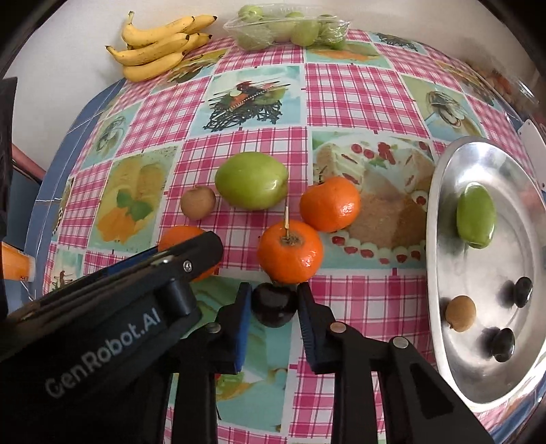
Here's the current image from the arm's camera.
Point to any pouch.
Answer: I don't see any pouch in this image.
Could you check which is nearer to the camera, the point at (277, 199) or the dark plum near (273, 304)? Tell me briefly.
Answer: The dark plum near (273, 304), it seems.
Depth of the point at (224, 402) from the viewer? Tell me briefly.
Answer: It's roughly 0.112 m from the lens.
